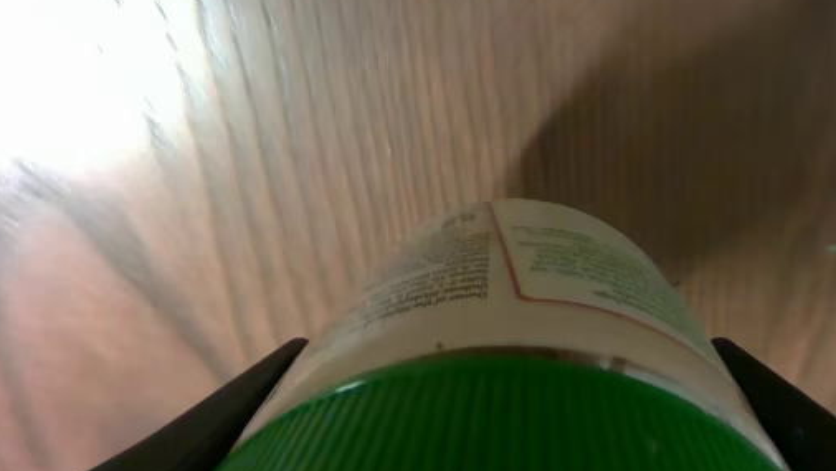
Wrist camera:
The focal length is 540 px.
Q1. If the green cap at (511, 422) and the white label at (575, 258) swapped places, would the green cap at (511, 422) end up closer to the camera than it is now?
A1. no

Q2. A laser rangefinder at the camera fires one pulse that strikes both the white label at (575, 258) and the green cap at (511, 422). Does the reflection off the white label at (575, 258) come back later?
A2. yes

